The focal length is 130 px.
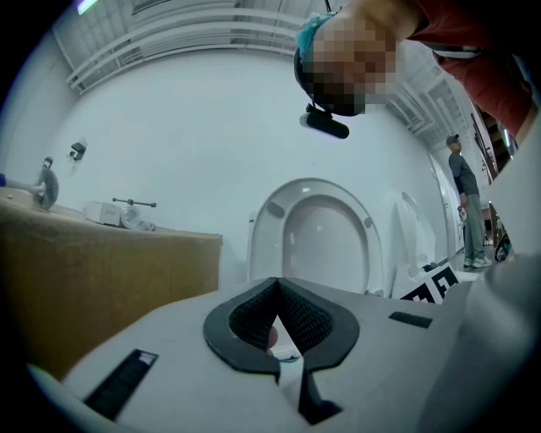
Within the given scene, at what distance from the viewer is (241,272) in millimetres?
433

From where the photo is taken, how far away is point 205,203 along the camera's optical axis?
453 mm

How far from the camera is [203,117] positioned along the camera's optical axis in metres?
0.519

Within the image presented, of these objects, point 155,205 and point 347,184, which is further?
point 347,184

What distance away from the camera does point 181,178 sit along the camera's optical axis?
44.6 centimetres

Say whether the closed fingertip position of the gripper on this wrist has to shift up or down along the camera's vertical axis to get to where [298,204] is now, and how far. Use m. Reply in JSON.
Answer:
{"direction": "up", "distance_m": 0.079}

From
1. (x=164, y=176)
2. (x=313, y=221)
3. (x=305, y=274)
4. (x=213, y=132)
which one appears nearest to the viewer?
(x=305, y=274)

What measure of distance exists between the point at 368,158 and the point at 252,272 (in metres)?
0.988

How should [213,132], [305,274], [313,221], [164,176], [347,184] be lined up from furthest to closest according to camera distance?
[347,184], [213,132], [164,176], [313,221], [305,274]

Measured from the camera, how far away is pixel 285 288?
0.092 metres

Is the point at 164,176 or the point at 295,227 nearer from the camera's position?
the point at 295,227

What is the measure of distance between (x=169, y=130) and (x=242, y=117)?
38.5cm

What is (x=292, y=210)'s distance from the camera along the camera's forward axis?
275 millimetres

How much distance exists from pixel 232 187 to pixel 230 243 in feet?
0.710

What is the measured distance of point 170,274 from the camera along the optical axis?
12.6 centimetres

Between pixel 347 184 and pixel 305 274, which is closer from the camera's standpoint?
pixel 305 274

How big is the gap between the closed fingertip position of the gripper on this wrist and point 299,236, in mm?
168

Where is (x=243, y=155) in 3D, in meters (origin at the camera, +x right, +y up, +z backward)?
(-0.133, 0.265, -0.523)

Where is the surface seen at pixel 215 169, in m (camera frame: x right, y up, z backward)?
(-0.241, 0.190, -0.484)

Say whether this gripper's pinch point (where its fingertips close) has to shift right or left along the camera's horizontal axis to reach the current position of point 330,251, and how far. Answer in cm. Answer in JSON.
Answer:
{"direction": "right", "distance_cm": 12.3}

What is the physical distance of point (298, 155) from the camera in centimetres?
58.6

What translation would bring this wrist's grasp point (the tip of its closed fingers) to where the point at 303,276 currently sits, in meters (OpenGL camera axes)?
(0.055, -0.073, -0.137)

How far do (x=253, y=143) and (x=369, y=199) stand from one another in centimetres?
70.9

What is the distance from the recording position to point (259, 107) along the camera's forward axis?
0.603 meters

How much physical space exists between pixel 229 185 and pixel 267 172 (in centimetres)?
17.0

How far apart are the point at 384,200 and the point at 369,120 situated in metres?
0.870

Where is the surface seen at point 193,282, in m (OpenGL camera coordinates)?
(-0.148, -0.125, -0.197)
